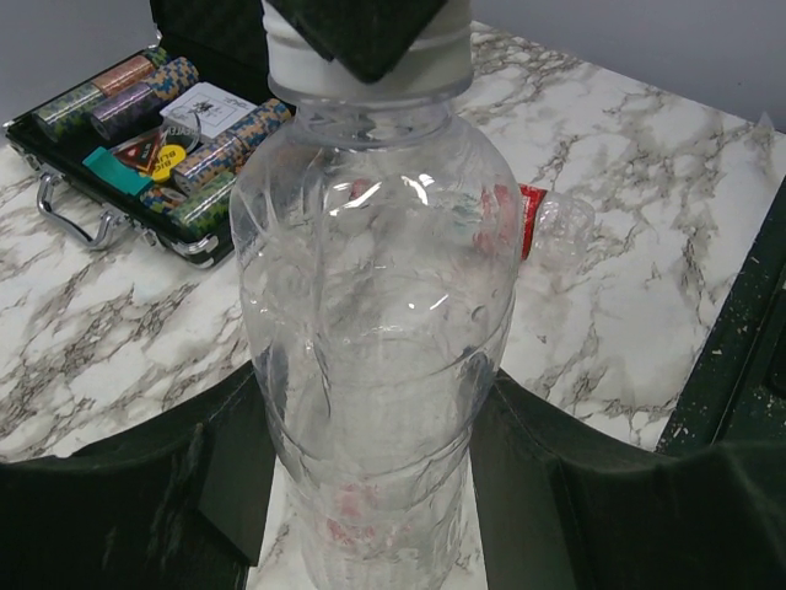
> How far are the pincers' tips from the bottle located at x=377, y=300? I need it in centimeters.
The gap is 7.6cm.
